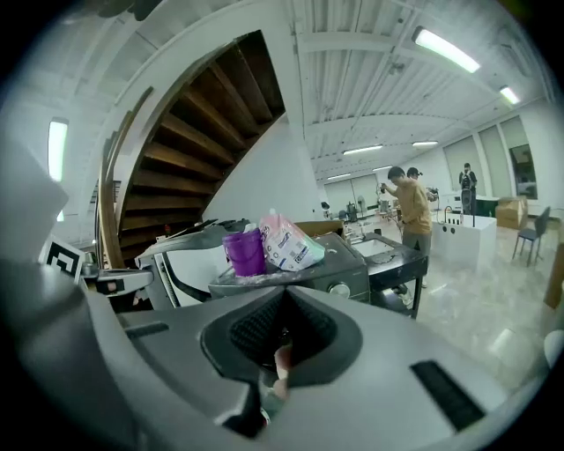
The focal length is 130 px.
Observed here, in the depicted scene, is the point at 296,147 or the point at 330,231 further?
the point at 296,147

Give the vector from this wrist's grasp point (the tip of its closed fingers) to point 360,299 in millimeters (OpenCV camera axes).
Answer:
(243, 186, 243)

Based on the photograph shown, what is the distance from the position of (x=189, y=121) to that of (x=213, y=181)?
97.6cm

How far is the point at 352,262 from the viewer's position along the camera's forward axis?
39.4 cm

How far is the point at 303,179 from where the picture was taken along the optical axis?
1772 millimetres

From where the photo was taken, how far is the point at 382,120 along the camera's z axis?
1.955m

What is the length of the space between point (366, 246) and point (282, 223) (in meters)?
1.098

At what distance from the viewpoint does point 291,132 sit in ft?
5.526

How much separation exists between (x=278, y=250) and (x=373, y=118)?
3.161 meters

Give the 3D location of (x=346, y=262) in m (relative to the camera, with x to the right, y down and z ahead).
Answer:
(0.199, 0.131, 0.400)

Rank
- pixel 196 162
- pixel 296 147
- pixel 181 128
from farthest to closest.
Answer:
pixel 296 147
pixel 196 162
pixel 181 128

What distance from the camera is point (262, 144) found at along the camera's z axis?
67.62 inches

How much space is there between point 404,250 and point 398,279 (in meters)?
0.285

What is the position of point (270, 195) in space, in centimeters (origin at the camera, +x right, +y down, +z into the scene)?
(-20.2, -38.6, 181.5)

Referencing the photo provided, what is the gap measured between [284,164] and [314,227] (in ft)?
3.365

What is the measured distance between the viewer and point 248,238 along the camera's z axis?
0.476 metres

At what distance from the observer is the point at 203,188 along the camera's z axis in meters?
1.627

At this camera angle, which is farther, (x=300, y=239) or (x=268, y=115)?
(x=268, y=115)

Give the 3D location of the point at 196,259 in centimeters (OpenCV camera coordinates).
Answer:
(-48.3, 20.0, 63.2)

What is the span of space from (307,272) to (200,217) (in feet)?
7.032

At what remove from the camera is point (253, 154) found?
1.744m

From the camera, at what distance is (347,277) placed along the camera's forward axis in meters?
0.355

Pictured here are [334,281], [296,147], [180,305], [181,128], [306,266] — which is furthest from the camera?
[296,147]

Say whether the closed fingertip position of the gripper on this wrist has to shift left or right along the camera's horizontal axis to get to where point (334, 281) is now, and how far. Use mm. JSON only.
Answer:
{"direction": "right", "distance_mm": 151}

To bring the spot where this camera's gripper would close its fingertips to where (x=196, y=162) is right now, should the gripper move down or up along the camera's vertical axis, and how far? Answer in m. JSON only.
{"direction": "up", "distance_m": 0.739}

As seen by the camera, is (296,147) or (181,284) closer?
(181,284)

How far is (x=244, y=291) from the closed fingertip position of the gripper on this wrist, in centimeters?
37.5
